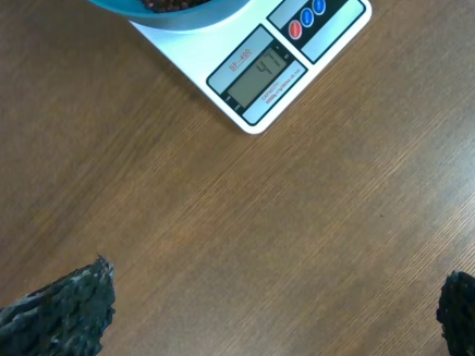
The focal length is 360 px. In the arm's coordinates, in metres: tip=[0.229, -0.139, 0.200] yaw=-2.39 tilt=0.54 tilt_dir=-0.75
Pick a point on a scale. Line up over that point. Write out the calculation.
Scale: pixel (254, 58)
Spot straight below the gripper: (292, 223)
Error right in the picture: about -0.032 m
Error up in the picture: about 0.137 m
Picture right, in the arm's axes = (cos(yaw), sin(yaw)) = (cos(-2.39), sin(-2.39)) = (-0.731, -0.683)
Picture up, in the arm's axes = (-sin(yaw), cos(yaw)) = (0.683, -0.731)
Move = error right * picture right + error up * picture up = -0.032 * (-0.731, -0.683) + 0.137 * (0.683, -0.731) = (0.117, -0.078) m
New position = tip + move = (0.229, -0.139) + (0.117, -0.078) = (0.346, -0.217) m
Length of the move = sqrt(0.117^2 + (-0.078)^2) = 0.141 m
Lined up already (within 0.02 m)? 0.141 >= 0.02, so no
